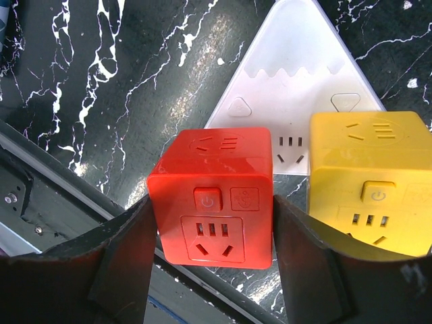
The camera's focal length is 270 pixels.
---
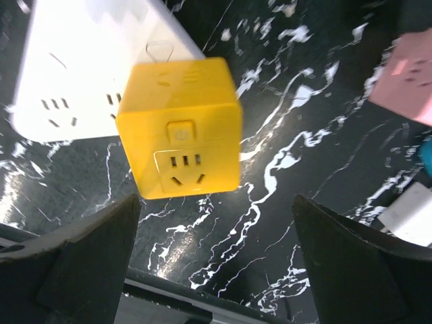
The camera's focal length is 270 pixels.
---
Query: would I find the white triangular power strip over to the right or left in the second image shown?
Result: left
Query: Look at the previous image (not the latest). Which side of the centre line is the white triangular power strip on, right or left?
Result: right
